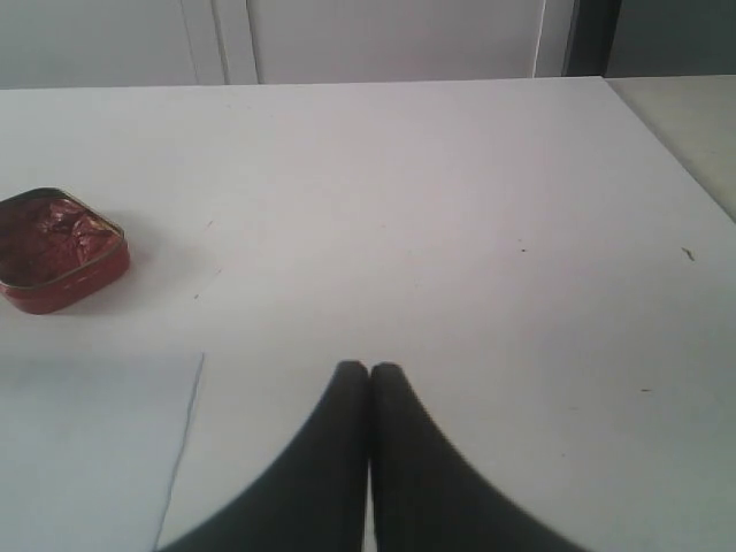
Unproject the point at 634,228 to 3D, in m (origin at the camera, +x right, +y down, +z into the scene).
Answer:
(0.208, -0.019, 0.443)

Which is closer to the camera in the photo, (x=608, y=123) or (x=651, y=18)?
(x=608, y=123)

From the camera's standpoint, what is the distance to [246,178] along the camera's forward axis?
0.524 metres

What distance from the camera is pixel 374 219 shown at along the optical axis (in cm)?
46.4

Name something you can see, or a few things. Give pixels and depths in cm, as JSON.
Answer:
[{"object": "white paper", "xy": [81, 447], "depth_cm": 29.6}, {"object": "red ink tin", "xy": [54, 248], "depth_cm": 41.2}]

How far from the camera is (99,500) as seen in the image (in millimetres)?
271

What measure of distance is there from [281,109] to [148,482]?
0.452m

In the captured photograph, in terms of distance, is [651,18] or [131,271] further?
[651,18]

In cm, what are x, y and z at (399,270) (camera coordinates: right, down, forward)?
(2.4, 1.3, 41.0)

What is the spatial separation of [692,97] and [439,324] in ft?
1.594

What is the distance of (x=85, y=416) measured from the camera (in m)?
0.313

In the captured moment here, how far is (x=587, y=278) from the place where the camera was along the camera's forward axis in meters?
0.397

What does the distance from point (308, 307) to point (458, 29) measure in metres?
0.591

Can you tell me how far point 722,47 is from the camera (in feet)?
2.465

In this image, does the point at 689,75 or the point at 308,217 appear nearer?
the point at 308,217

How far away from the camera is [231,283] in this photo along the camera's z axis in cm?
40.2

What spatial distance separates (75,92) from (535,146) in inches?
21.25

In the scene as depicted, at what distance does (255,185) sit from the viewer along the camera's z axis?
51.2cm
